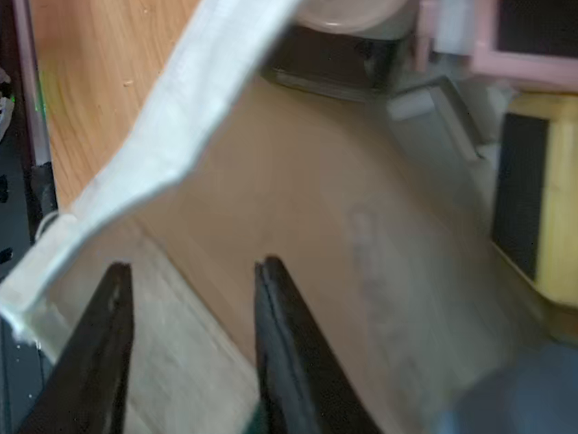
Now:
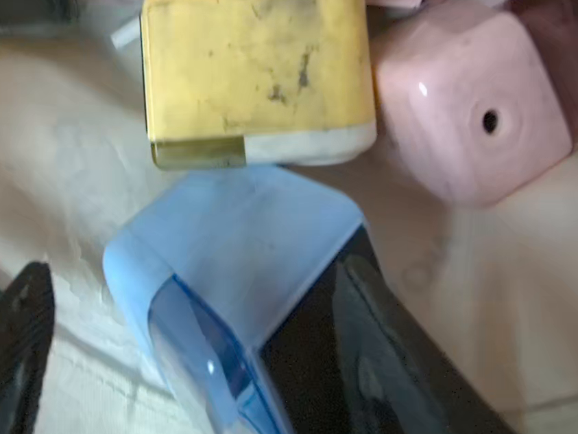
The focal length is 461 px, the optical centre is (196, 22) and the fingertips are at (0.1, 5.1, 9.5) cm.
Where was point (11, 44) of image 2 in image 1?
[302, 97]
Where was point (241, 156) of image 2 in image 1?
out of view
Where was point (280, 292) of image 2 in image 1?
out of view
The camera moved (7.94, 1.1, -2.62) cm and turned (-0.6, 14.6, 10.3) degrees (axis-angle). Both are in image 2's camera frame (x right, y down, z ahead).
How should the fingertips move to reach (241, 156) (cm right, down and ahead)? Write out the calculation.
Same point in image 1: out of view, so can't triangulate
Estimated depth ~ 16.3 cm
Right of the camera ~ 1.6 cm
Down from the camera ~ 4.4 cm
From the fingertips = (right, down, depth) - fingertips = (1.6, 4.4, 16.3) - (0.1, 5.1, 9.5) = (1.5, -0.7, 6.8) cm
If I closed now, would that point be between the fingertips? no
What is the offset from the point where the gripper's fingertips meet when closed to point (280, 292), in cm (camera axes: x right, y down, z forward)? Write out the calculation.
Same point in image 1: out of view, so can't triangulate
Estimated depth ~ 12.6 cm
Right of the camera ~ 2.3 cm
Down from the camera ~ 6.9 cm
From the fingertips = (right, down, depth) - fingertips = (2.3, 6.9, 12.6) - (0.1, 5.1, 9.5) = (2.2, 1.8, 3.1) cm
If I closed now, would that point be between the fingertips? no
